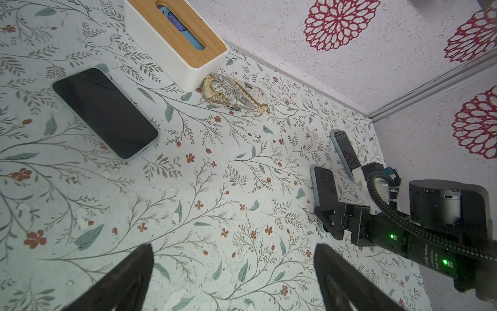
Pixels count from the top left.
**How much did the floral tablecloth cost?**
I can't tell what the floral tablecloth cost from this photo.

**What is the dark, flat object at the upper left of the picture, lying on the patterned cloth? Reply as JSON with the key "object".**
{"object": "smartphone"}

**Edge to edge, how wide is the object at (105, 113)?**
About 2.8 in

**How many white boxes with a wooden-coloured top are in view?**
There is one white box with a wooden-coloured top.

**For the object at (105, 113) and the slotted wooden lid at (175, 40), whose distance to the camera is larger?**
The slotted wooden lid

